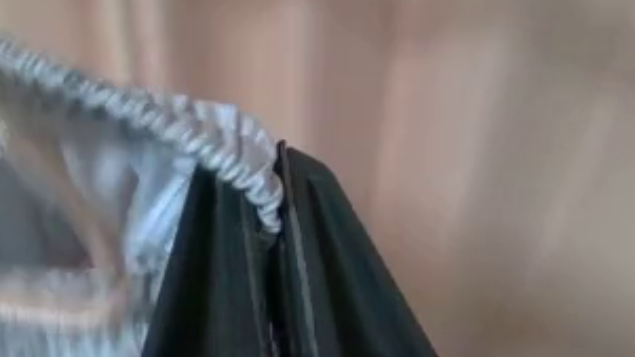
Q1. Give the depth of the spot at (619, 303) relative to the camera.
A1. About 817 millimetres.

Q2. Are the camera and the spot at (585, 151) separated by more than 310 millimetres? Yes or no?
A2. Yes.

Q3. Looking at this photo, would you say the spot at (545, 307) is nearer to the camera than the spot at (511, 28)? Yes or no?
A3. No.

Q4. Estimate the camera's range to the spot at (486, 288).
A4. About 838 millimetres.

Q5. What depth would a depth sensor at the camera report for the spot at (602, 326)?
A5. About 849 millimetres.

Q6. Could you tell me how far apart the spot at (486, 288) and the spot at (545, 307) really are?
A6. About 72 millimetres.

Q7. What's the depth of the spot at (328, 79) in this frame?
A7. About 676 millimetres.

